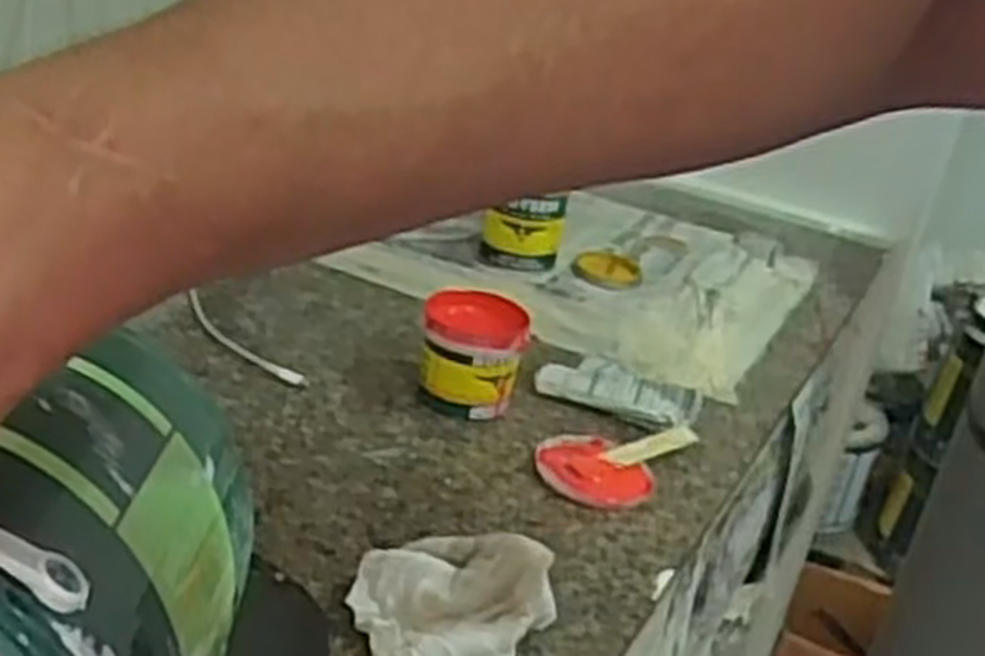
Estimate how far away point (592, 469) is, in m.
0.845
